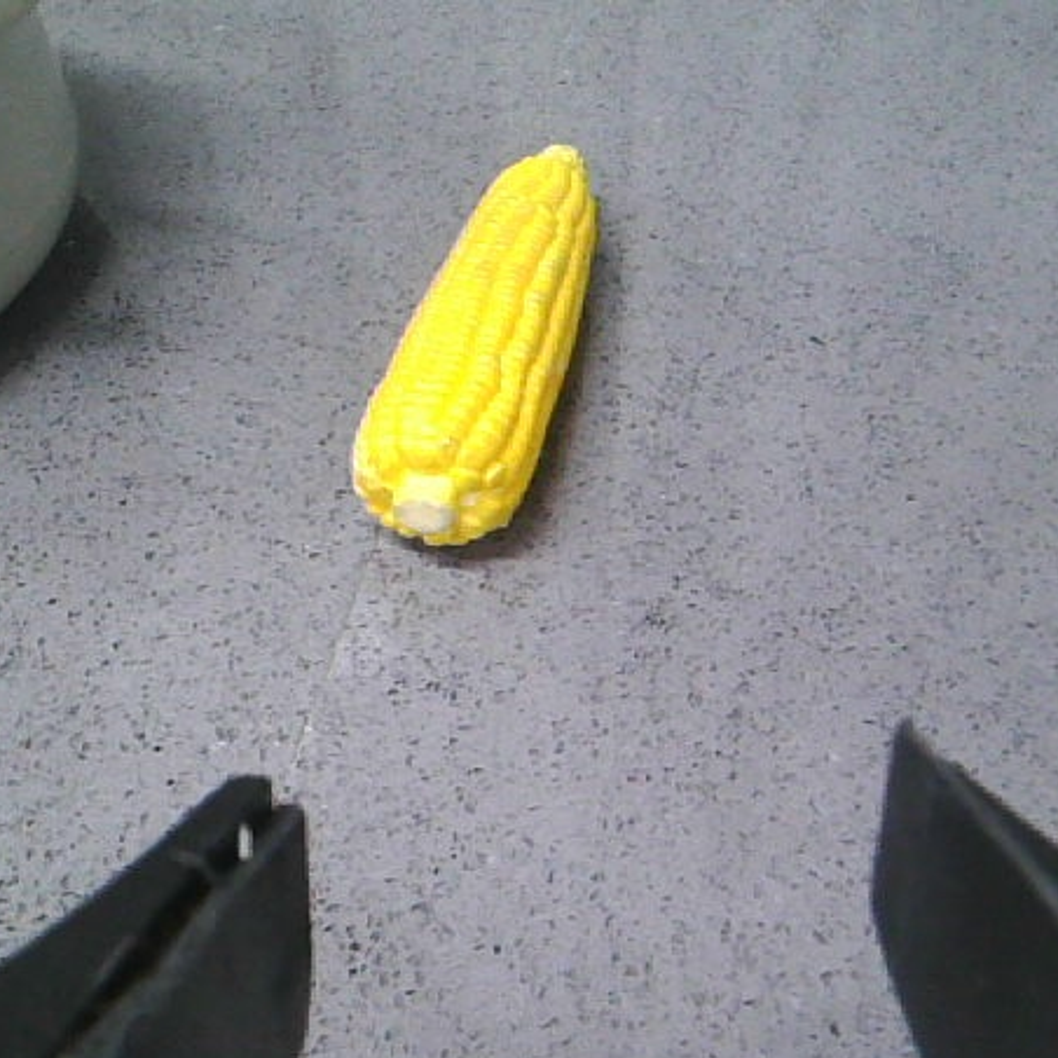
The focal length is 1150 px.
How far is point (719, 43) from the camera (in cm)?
53.5
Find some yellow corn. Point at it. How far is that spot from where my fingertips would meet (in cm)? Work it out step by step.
Where the fingertips would meet: at (593, 850), depth ≈ 11.7 cm
Yellow corn: at (448, 443), depth ≈ 30.5 cm
Forward = object depth − fingertip depth = 30.5 − 11.7 = 18.8 cm
Right of the fingertips ≈ -3.4 cm
Down from the fingertips ≈ -5.6 cm
Distance = √(forward² + right² + down²) = √(18.8² + (-3.4)² + (-5.6)²) = 19.9 cm
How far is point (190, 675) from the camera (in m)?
0.308
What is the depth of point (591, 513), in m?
0.348
